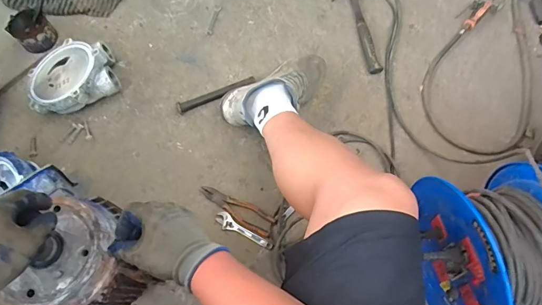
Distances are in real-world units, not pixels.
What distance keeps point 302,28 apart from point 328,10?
0.11 m

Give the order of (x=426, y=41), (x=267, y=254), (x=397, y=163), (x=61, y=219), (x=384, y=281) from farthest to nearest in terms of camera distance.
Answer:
(x=426, y=41) → (x=397, y=163) → (x=267, y=254) → (x=61, y=219) → (x=384, y=281)

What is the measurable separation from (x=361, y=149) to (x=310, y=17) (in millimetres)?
449

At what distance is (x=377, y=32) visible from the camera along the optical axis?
109.8 centimetres

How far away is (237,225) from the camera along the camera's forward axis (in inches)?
34.37

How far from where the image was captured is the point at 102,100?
0.99 m

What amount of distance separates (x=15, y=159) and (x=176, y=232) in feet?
1.77

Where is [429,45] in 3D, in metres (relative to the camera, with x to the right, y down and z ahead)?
(0.469, -0.320, 1.096)

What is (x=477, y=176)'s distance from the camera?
3.100ft

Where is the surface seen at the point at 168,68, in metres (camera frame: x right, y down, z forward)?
(-0.291, -0.240, 1.043)

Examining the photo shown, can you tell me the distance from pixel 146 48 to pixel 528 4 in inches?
46.58

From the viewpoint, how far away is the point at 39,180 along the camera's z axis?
589 mm

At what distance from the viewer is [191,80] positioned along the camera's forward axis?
1.02 meters

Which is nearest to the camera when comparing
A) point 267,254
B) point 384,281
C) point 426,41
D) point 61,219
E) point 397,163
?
point 384,281

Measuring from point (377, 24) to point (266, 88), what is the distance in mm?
485

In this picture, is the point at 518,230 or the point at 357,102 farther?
the point at 357,102

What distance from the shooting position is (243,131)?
97.4cm

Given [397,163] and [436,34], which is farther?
[436,34]

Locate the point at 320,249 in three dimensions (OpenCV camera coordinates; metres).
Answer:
(0.062, 0.121, 0.476)

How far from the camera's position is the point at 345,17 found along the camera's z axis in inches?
44.02

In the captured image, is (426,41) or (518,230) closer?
(518,230)

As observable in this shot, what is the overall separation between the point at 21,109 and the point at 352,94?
2.987 ft

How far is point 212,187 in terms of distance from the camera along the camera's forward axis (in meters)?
0.91
